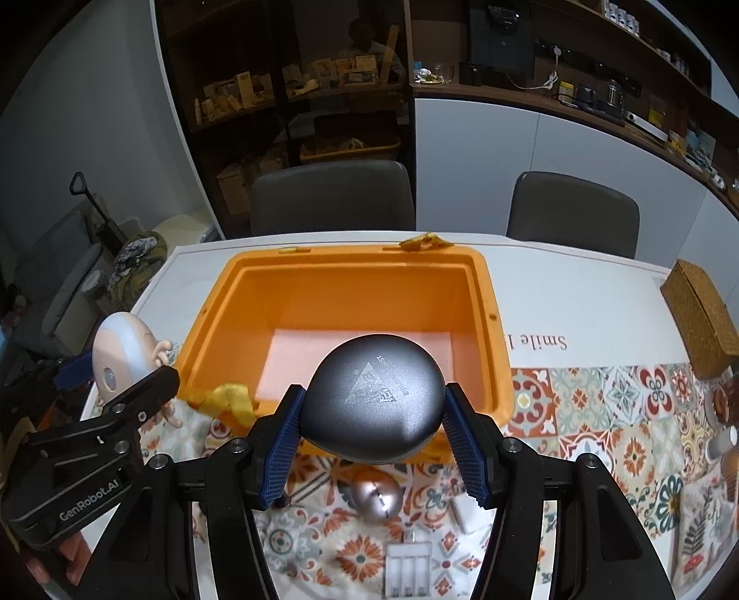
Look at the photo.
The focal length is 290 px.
Farther one, the surface at (245, 196) or the surface at (566, 355)? Reply in plain English.

Given the surface at (245, 196) and the surface at (566, 355), the farther one from the lens is the surface at (245, 196).

Quick one: the surface at (590, 169) or the surface at (202, 411), which is farther out from the camera? Reply in plain English.

Ranking the surface at (202, 411) and the surface at (590, 169) by depth, the farther comes out as the surface at (590, 169).

how far away is the surface at (451, 418) from the camera in this shot
Reply in plain English.

The surface at (451, 418) has a depth from the camera of 9.7 centimeters.

the surface at (457, 294) vs the surface at (286, 326), which is further away
Reply in plain English.

Of the surface at (457, 294) and the surface at (286, 326), the one farther from the camera is the surface at (286, 326).

what is distance between the surface at (245, 196) and the surface at (566, 355)
Reply in plain English.

The distance from the surface at (245, 196) to the surface at (566, 355) is 124.9 centimeters.

